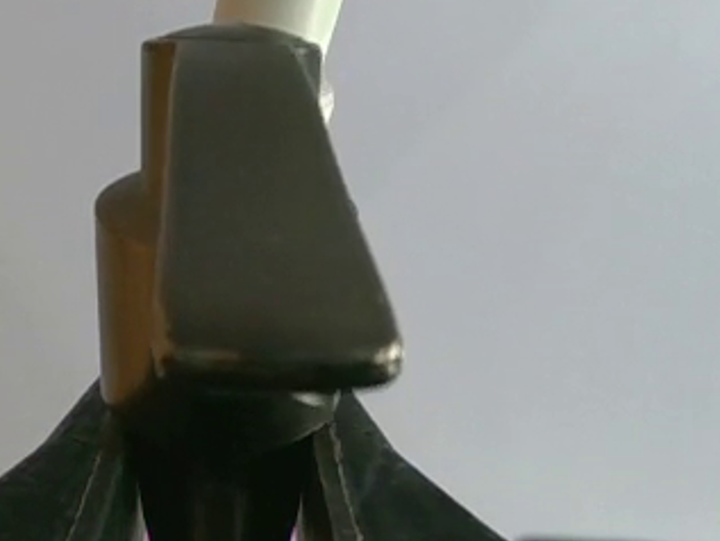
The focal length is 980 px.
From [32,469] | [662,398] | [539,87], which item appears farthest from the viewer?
[662,398]

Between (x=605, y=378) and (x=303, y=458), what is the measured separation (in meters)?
0.670

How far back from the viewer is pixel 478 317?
71.1 centimetres

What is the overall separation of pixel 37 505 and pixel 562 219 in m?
0.658

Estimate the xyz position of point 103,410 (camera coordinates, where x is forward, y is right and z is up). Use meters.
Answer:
(0.115, -0.031, -0.017)

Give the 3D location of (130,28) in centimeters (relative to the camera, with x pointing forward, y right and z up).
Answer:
(60.6, -14.7, 15.4)

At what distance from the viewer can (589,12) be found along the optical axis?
70.3 cm

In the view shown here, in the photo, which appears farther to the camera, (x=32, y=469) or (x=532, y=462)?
(x=532, y=462)

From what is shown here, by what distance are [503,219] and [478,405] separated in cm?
13.5

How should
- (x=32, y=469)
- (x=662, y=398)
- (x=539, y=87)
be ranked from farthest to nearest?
(x=662, y=398), (x=539, y=87), (x=32, y=469)

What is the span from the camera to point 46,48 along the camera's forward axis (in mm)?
591

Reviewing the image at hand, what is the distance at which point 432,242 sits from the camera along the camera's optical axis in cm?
69.2

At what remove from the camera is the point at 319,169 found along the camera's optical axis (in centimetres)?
11.1

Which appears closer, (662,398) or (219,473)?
(219,473)

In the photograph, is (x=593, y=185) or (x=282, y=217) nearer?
(x=282, y=217)

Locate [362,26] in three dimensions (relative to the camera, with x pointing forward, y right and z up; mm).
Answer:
(653, -1, 162)

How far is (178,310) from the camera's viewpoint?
89 mm

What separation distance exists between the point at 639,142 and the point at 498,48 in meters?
0.127

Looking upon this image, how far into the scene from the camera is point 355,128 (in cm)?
66.2

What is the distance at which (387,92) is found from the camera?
66.5 centimetres

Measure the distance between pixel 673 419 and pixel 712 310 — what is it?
3.40 inches

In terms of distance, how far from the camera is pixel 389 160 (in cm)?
67.2

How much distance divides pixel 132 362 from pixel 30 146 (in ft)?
1.718
